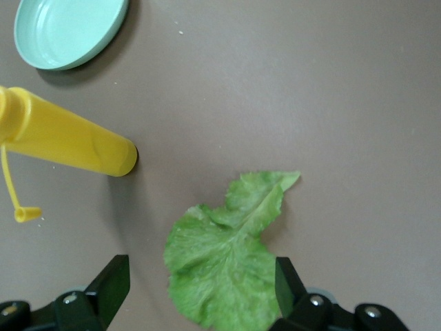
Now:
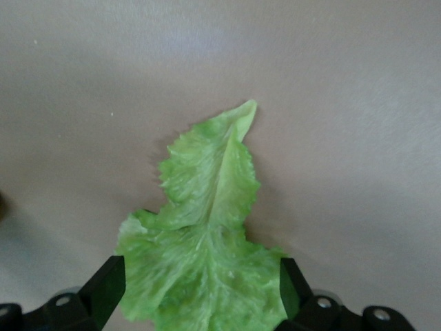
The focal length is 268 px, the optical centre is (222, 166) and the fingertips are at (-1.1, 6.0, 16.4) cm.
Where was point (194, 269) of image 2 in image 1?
[217, 256]
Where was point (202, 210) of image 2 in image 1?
[240, 220]
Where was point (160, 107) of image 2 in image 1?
[247, 154]
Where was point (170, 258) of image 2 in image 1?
[207, 239]
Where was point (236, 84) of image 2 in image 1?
[294, 160]
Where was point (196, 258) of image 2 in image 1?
[222, 248]
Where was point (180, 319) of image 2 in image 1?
[190, 284]
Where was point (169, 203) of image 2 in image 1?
[224, 208]
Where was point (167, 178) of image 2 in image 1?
[230, 192]
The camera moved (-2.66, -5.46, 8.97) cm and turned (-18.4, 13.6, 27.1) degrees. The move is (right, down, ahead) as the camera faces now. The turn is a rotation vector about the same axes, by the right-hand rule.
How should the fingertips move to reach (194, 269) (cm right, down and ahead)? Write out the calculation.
Same point in image 1: (217, 256)
Lens distortion: small
Without the rotation = (217, 256) rotated by (18.4, -13.6, -27.1) degrees = (177, 178)
Shift in y = 178 - 269 = -91 px
Pixels from centre = 178 - 166 = 12 px
Depth = (focal length * move down - pixels from centre * move ahead) / shift = (268 * (-5.46) - 12 * 8.97) / (-91) = (-1463.28 - 107.64) / (-91) = -1570.92 / (-91) = 17.3 cm
Right of the camera = (x - centre x) * depth / focal length = (194 - 222) * 17.3 / 268 = -1.8 cm
Down from the camera = (y - centre y) * depth / focal length = (269 - 166) * 17.3 / 268 = 6.6 cm
Offset = (right, down, depth) - fingertips = (-1.8, 6.6, 17.3) - (-1.1, 6.0, 16.4) = (-0.7, 0.6, 0.9) cm
Between the fingers? maybe
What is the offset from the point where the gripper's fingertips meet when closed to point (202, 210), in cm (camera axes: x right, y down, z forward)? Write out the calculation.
Same point in image 1: (240, 220)
Lens distortion: small
Without the rotation = (240, 220) rotated by (18.4, -13.6, -27.1) degrees = (180, 137)
Shift in y = 137 - 210 = -73 px
Pixels from centre = 137 - 166 = -29 px
Depth = (focal length * move down - pixels from centre * move ahead) / shift = (268 * (-5.46) - (-29) * 8.97) / (-73) = (-1463.28 - (-260.13)) / (-73) = -1203.15 / (-73) = 16.5 cm
Right of the camera = (x - centre x) * depth / focal length = (202 - 222) * 16.5 / 268 = -1.2 cm
Down from the camera = (y - centre y) * depth / focal length = (210 - 166) * 16.5 / 268 = 2.7 cm
Offset = (right, down, depth) - fingertips = (-1.2, 2.7, 16.5) - (-1.1, 6.0, 16.4) = (-0.1, -3.3, 0.1) cm
Between the fingers? no
